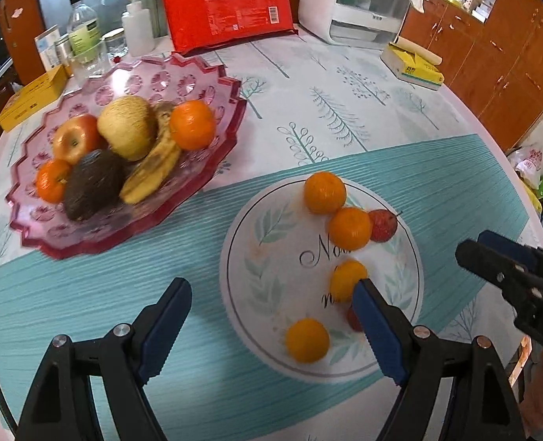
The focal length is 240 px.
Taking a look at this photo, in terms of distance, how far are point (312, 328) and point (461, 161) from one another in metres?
0.38

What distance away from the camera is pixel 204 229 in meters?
0.22

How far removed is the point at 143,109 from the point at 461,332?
0.41 m

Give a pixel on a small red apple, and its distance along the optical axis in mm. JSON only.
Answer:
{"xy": [383, 226], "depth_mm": 209}

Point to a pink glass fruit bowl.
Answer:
(192,82)

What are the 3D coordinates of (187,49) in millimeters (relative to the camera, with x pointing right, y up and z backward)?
(-154, 315, -344)

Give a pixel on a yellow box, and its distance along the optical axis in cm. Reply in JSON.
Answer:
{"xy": [414, 64], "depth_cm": 37.9}

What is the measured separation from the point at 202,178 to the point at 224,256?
3.10 inches

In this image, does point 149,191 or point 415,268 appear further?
point 415,268

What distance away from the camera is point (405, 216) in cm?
24.8

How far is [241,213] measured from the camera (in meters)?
0.23

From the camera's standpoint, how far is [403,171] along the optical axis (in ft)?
0.92

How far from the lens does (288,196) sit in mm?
242

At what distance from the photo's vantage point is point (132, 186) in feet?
0.62

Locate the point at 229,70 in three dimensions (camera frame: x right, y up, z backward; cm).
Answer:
(-7.0, 25.2, -34.6)

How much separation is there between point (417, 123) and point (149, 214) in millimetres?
420

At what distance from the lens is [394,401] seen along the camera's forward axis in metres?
0.16

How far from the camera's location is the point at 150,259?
197 mm

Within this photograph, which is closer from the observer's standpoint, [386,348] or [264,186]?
[386,348]

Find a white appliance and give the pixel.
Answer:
(353, 11)

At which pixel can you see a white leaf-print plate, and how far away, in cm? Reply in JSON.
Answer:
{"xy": [290, 250], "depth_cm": 21.6}

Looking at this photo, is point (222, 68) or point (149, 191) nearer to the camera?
point (149, 191)
